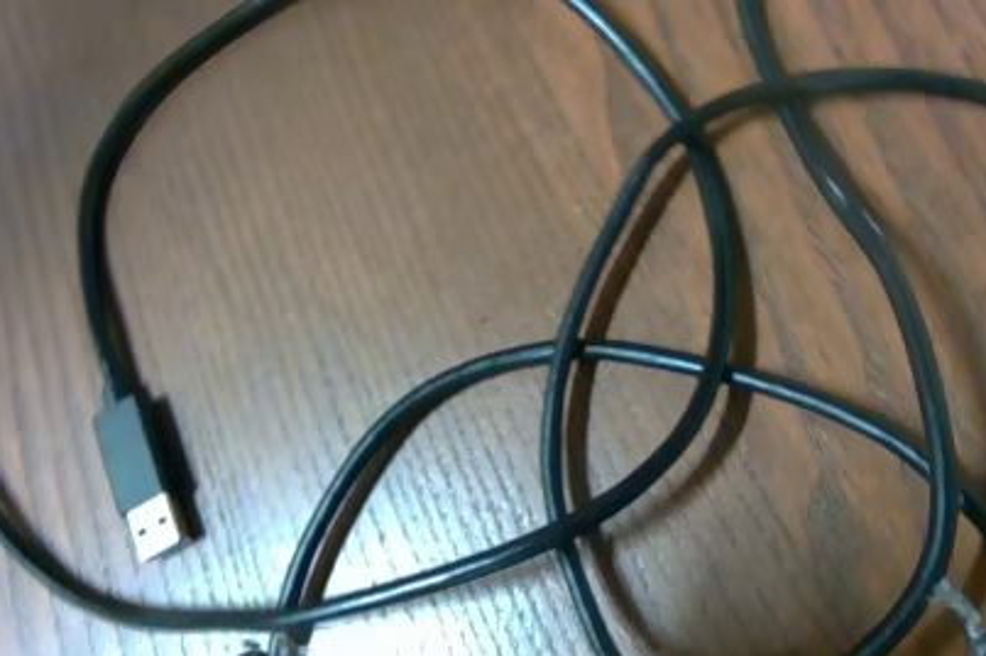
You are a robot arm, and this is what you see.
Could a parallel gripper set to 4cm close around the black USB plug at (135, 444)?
Yes
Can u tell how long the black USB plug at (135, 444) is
About 4.1cm
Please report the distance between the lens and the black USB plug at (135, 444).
About 19.4cm
